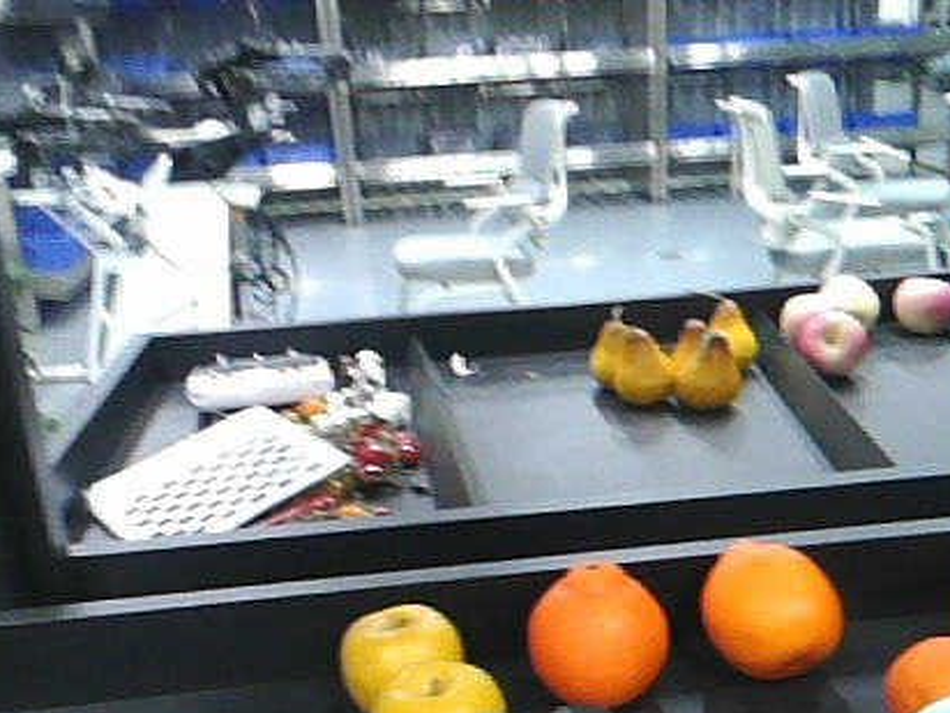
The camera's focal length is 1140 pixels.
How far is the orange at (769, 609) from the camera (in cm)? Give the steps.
Actual span ~ 9.6 cm
Edge pixels: (725, 550), (812, 666)
Span in the image = sqrt((812 - 725)**2 + (666 - 550)**2) = 145 px
Depth = focal length * actual span / span in the image = 1140 * 9.6 / 145 = 75.5 cm
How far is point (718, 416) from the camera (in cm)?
128.7
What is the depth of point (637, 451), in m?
1.203
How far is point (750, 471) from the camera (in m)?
1.142
